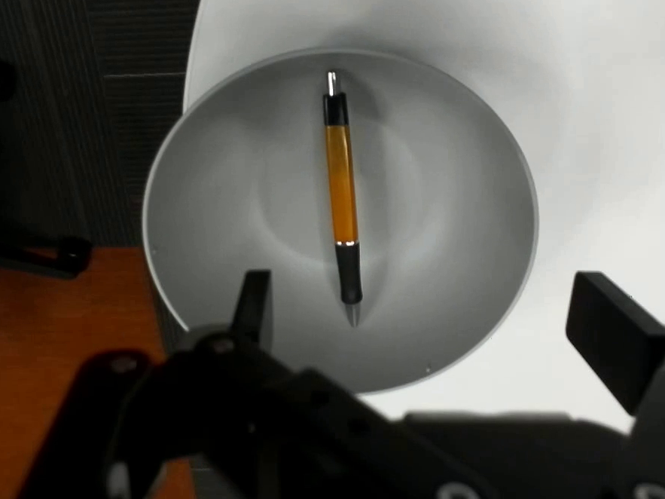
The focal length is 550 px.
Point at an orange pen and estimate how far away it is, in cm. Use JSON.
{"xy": [336, 102], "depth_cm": 25.3}
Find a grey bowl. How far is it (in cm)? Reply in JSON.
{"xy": [236, 198], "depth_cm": 28.4}
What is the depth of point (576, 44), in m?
0.262
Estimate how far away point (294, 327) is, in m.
0.297
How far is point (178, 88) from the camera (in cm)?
101.9
